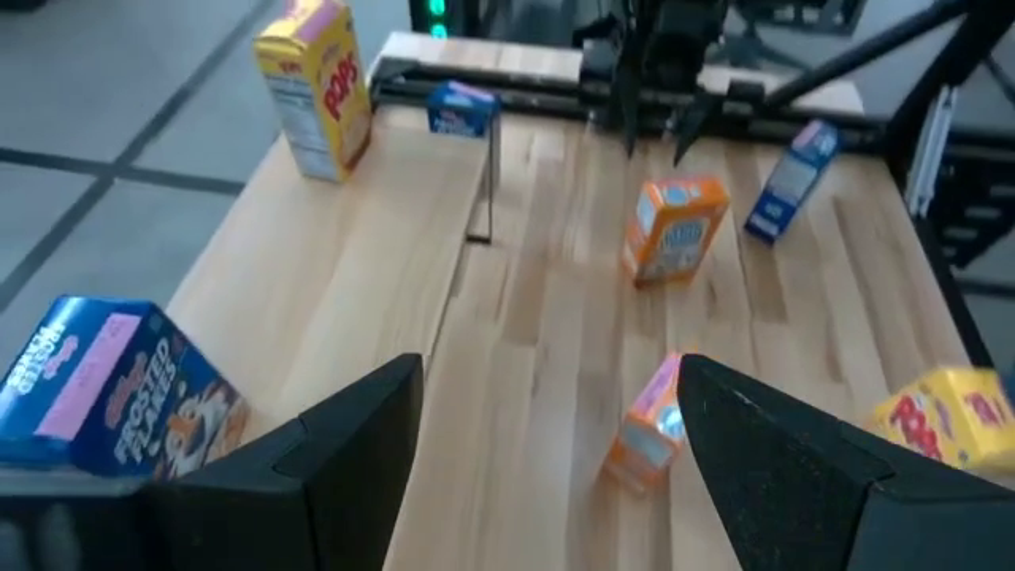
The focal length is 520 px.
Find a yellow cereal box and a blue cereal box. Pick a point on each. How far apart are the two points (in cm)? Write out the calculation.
Yellow cereal box: at (946, 419), depth: about 37.8 cm
Blue cereal box: at (809, 157), depth: about 52.3 cm
Gap across the image: about 23.3 cm
Depth gap = 52.3 - 37.8 = 14.5 cm
Total distance = sqrt(gap across the image^2 + depth gap^2) = sqrt(23.3^2 + 14.5^2) = 27.4 cm
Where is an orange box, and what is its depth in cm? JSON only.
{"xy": [646, 446], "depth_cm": 37.2}
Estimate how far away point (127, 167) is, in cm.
187.7
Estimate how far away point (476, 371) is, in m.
0.51
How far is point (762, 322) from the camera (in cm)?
55.1
